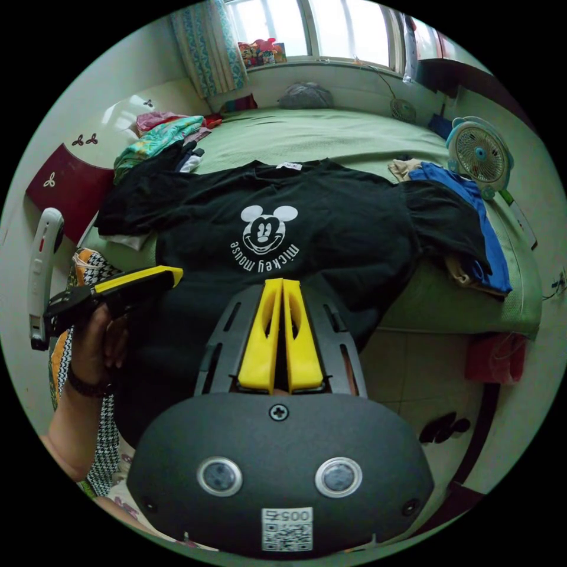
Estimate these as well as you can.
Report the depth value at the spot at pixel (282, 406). 48 millimetres.
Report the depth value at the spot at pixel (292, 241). 264 millimetres.
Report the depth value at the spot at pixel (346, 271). 207 millimetres.
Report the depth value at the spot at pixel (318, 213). 279 millimetres.
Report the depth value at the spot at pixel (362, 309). 202 millimetres.
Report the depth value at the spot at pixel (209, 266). 293 millimetres.
